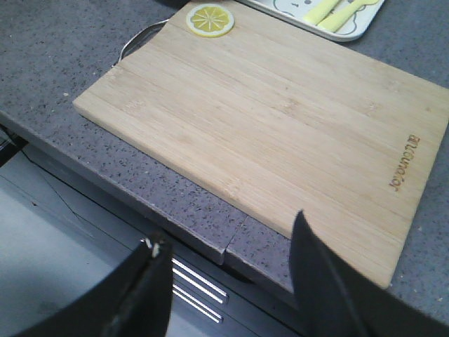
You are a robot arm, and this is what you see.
In this wrist-cam shot, is the white tray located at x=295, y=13 on the left or the right side of the fingers?

Relative to my fingers, the white tray is on my right.

If we only count the gripper's forward direction, how far is the white tray from the fingertips?

The forward offset of the white tray from the gripper's fingertips along the approach axis is 0.399 m.

Is the pointing axis of your fingers within 0.03 m of the light wooden cutting board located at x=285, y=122? Answer yes or no.

no

In the approach direction, what's the distance between the fingertips and the light wooden cutting board?

Looking down the gripper's axis, the fingertips are behind the light wooden cutting board by 0.240 m.

